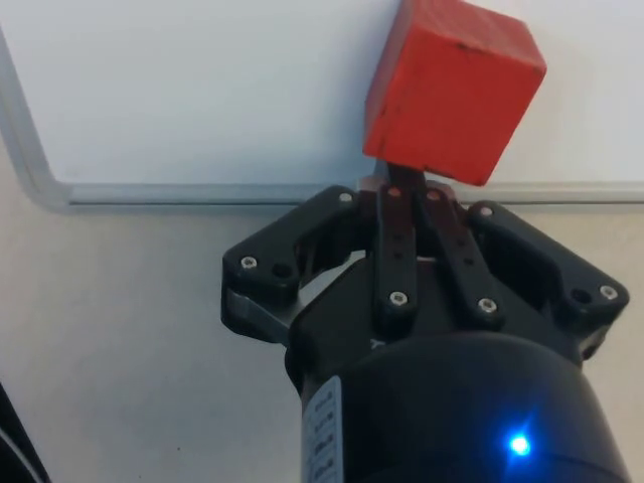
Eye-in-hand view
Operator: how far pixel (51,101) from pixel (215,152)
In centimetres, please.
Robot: 7.6 cm.
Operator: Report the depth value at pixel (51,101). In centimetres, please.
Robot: 28.0 cm.
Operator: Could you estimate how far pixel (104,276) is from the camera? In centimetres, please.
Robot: 34.5 cm.
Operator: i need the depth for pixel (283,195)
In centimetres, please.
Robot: 30.0 cm.
